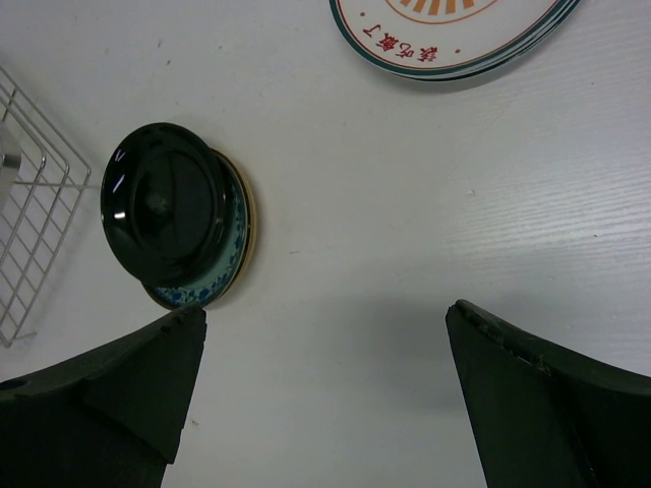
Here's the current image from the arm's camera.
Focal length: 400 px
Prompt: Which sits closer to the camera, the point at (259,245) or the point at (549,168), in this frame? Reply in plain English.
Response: In this photo, of the point at (259,245) and the point at (549,168), the one closer to the camera is the point at (549,168).

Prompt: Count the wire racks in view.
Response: One

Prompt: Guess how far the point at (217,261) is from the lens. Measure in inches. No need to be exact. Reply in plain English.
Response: The point at (217,261) appears at a camera distance of 14 inches.

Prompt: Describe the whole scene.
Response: The view looks down on a pale tabletop with two dark gripper fingers at the bottom. On the left, a dark round dish rests on a blue-patterned dish with a tan edge beneath it, next to part of a white wire rack. At the top is a white plate with a teal rim and red characters, partly out of view.

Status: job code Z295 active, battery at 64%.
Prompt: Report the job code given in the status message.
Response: The job code is Z295.

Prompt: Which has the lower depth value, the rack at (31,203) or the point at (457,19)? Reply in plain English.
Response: Of the rack at (31,203) and the point at (457,19), the lower depth value goes to the point at (457,19).

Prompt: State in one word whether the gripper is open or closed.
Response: Open

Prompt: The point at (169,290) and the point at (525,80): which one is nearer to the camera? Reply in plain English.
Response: Between the point at (169,290) and the point at (525,80), the one more in the foreground is the point at (525,80).

